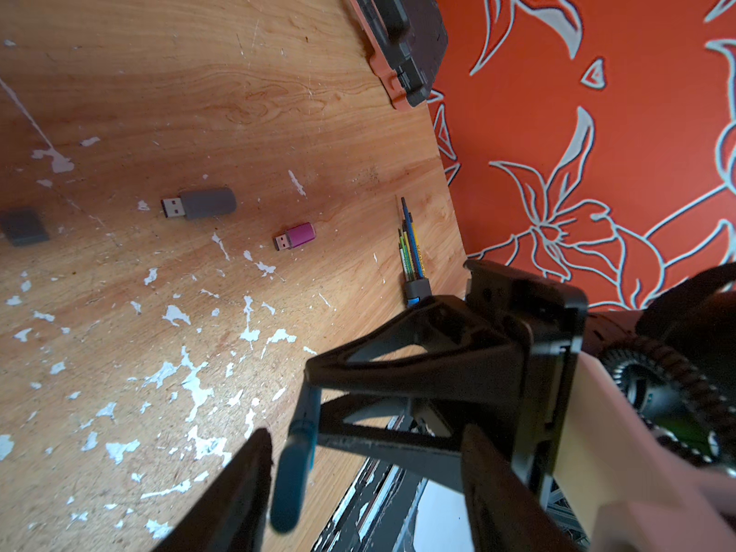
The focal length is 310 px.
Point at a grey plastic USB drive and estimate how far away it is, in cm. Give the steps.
Position in the image: (205, 204)
Endpoints: (163, 208), (235, 199)
Apparent span = sqrt((235 - 163)^2 + (208 - 199)^2) = 73 px
Real span: about 5.0 cm
Depth = focal length * real span / apparent span = 310 * 5.0 / 73 = 21.2 cm
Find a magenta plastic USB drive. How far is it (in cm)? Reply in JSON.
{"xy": [298, 236], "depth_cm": 29.4}
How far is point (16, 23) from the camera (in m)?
0.166
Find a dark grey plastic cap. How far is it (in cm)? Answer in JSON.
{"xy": [22, 227], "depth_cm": 15.8}
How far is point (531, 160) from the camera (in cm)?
58.8
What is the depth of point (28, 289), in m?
0.161
